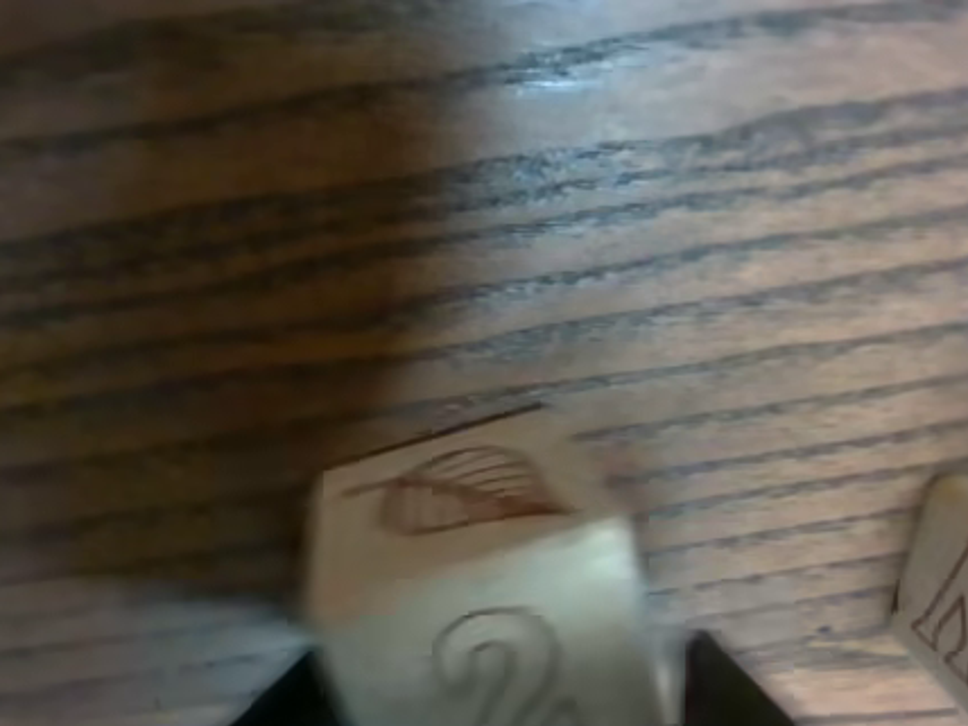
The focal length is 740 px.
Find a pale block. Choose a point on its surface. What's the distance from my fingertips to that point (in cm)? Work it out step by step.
Where the fingertips would meet: pixel (498, 668), depth ≈ 9.5 cm
Pale block: pixel (476, 591), depth ≈ 7.2 cm
Forward = object depth − fingertip depth = 7.2 − 9.5 = -2.3 cm
Right of the fingertips ≈ -0.2 cm
Down from the fingertips ≈ -1.6 cm
Straight-line distance = √(forward² + right² + down²) = √((-2.3)² + (-0.2)² + (-1.6)²) = 2.8 cm
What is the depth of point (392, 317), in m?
0.09
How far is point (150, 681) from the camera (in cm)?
9.9
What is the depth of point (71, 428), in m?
0.09
